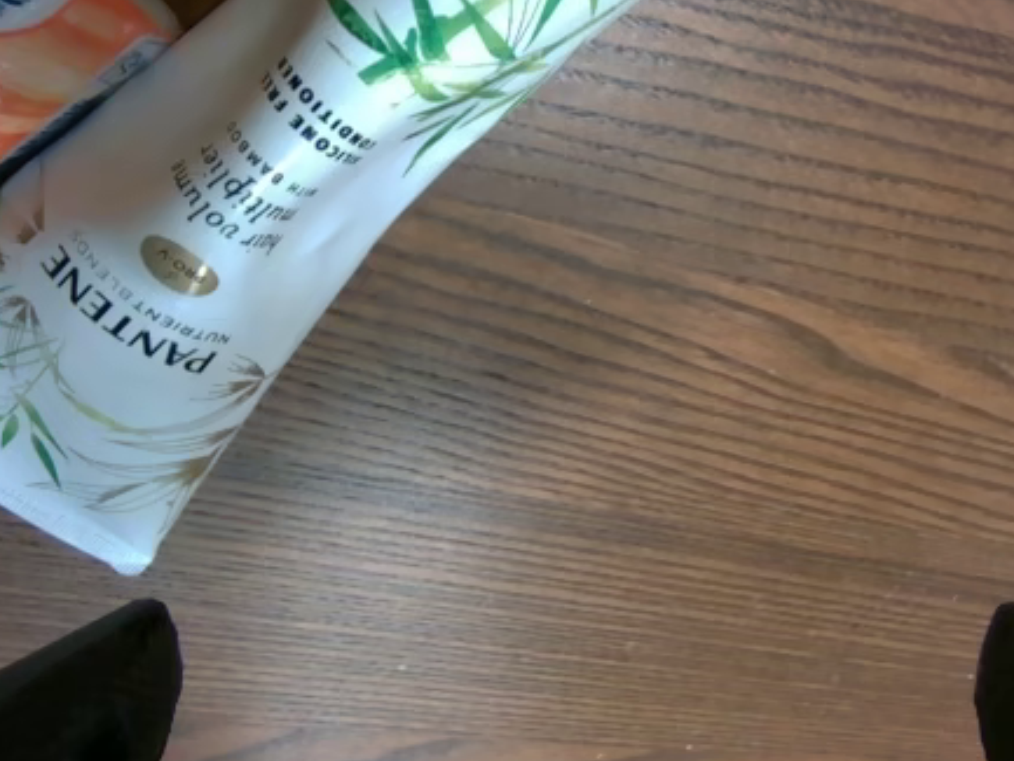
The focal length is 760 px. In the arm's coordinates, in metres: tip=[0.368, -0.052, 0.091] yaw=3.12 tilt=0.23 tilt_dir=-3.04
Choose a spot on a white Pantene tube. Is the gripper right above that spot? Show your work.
White Pantene tube: pixel (62, 352)
Spot straight below the gripper: (472, 345)
Error right in the picture ≈ -0.074 m
Error up in the picture ≈ 0.018 m
Picture right, in the arm's axes = (cos(yaw), sin(yaw)) = (cos(3.12), sin(3.12)) = (-1.000, 0.022)
Picture up, in the arm's axes = (-sin(yaw), cos(yaw)) = (-0.022, -1.000)
Move = error right × picture right + error up × picture up = -0.074 × (-1.000, 0.022) + 0.018 × (-0.022, -1.000) = (0.074, -0.020) m
Goal = tip + move = (0.368, -0.052) + (0.074, -0.020) = (0.442, -0.072) m
Length of the move = √(0.074² + (-0.020)²) = 0.077 m
Lined up (within 0.02 m)? 0.077 ≥ 0.02, so no
